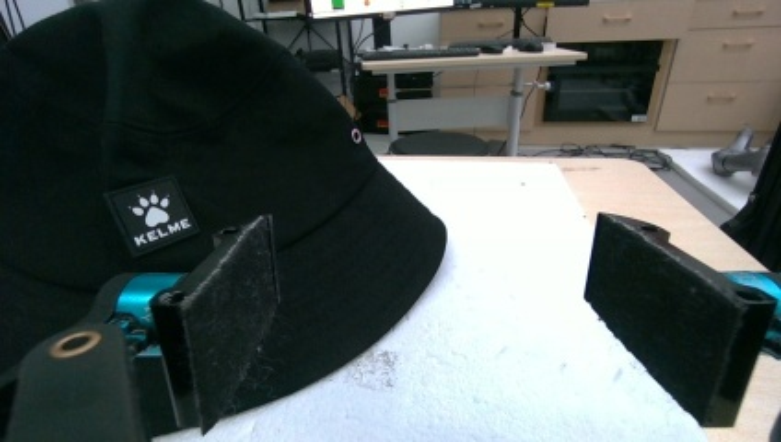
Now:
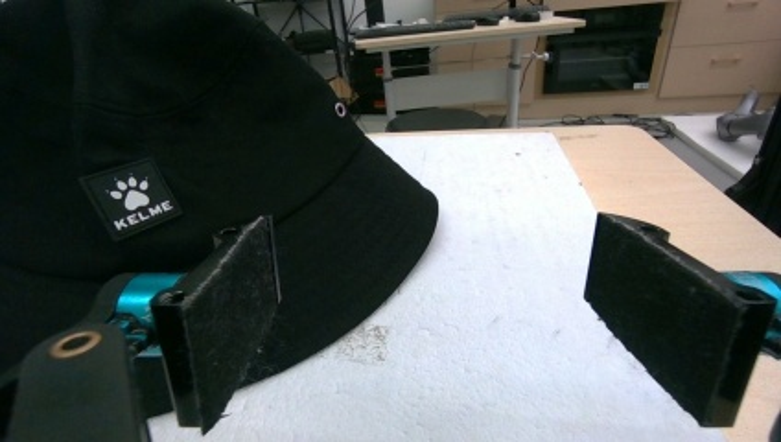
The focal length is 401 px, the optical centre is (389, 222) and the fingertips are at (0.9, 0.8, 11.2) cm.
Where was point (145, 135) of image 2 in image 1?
[168, 154]
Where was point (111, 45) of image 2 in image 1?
[142, 66]
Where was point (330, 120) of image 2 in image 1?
[346, 145]
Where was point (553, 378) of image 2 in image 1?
[561, 412]
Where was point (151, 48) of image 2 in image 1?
[179, 70]
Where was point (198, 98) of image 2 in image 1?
[219, 119]
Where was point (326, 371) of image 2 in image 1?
[336, 395]
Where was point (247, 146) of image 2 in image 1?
[264, 167]
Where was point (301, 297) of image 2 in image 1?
[311, 320]
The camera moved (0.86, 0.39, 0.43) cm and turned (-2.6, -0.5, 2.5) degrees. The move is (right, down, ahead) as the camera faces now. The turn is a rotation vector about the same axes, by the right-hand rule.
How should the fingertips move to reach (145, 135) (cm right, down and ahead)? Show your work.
Match in image 1: (168, 154)
Lens distortion: small
With the camera's turn undone = (168, 154) rotated by (2.6, 0.5, -2.5) degrees = (168, 145)
Parallax in x = 168 - 145 = 23 px
Pixels from centre = 168 - 389 = -221 px
Depth = (focal length * move right - pixels from centre * move ahead) / parallax = (401 * 0.86 - (-221) * 0.43) / 23 = (344.86 - (-95.03)) / 23 = 439.89 / 23 = 19.1 cm
Right of the camera = (x - centre x) * depth / focal length = (145 - 389) * 19.1 / 401 = -11.6 cm
Down from the camera = (y - centre y) * depth / focal length = (135 - 222) * 19.1 / 401 = -4.1 cm
From the fingertips = (right, down, depth) - fingertips = (-11.6, -4.1, 19.1) - (0.9, 0.8, 11.2) = (-12.5, -4.9, 7.9) cm
Between the fingers? no
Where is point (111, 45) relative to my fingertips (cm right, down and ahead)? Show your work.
Match in image 1: (142, 66)
Lens distortion: small
With the camera's turn undone = (142, 66) rotated by (2.6, 0.5, -2.5) degrees = (135, 57)
Parallax in x = 135 - 111 = 24 px
Pixels from centre = 135 - 389 = -254 px
Depth = (focal length * move right - pixels from centre * move ahead) / parallax = (401 * 0.86 - (-254) * 0.43) / 24 = (344.86 - (-109.22)) / 24 = 454.08 / 24 = 18.9 cm
Right of the camera = (x - centre x) * depth / focal length = (111 - 389) * 18.9 / 401 = -13.1 cm
Down from the camera = (y - centre y) * depth / focal length = (45 - 222) * 18.9 / 401 = -8.3 cm
From the fingertips = (right, down, depth) - fingertips = (-13.1, -8.3, 18.9) - (0.9, 0.8, 11.2) = (-14.0, -9.1, 7.7) cm
Between the fingers? no
